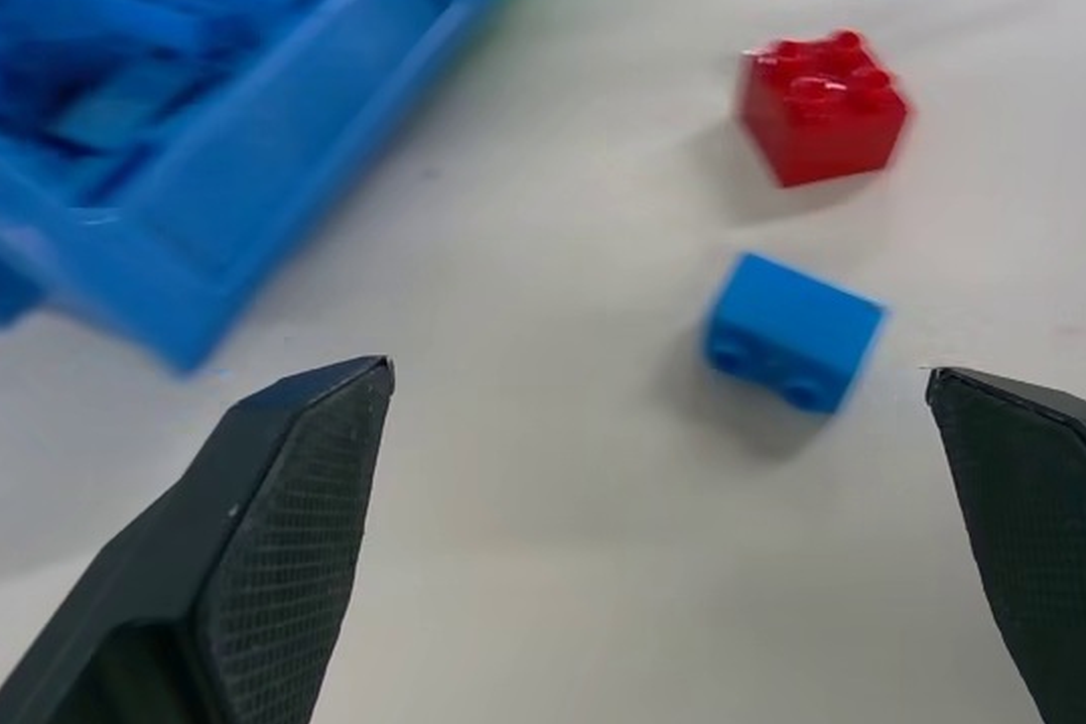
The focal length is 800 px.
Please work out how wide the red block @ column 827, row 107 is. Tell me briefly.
Around 4.0 cm, I'd say.
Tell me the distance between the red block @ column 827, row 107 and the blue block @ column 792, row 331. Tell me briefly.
That's roughly 6.4 cm.
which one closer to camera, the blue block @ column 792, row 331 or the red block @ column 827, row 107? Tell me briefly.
Looks like the blue block.
